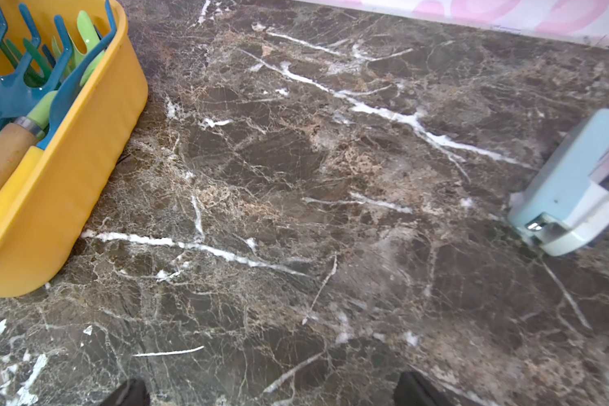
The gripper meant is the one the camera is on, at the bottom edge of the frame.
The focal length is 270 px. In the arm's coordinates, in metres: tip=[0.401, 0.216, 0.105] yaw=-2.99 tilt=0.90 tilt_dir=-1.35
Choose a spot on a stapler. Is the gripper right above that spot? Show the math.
Stapler: pixel (570, 183)
Where the gripper would land: (285, 386)
Error right in the image ≈ 0.186 m
Error up in the image ≈ 0.111 m
Image right, in the arm's axes = (cos(yaw), sin(yaw)) = (cos(-2.99), sin(-2.99)) = (-0.989, -0.151)
Image up, in the arm's axes = (-sin(yaw), cos(yaw)) = (0.151, -0.989)
Move = error right × image right + error up × image up = 0.186 × (-0.989, -0.151) + 0.111 × (0.151, -0.989) = (-0.167, -0.138) m
Goal = tip + move = (0.401, 0.216) + (-0.167, -0.138) = (0.234, 0.078) m
Length of the move = √((-0.167)² + (-0.138)²) = 0.217 m
Lined up (within 0.02 m)? 0.217 ≥ 0.02, so no
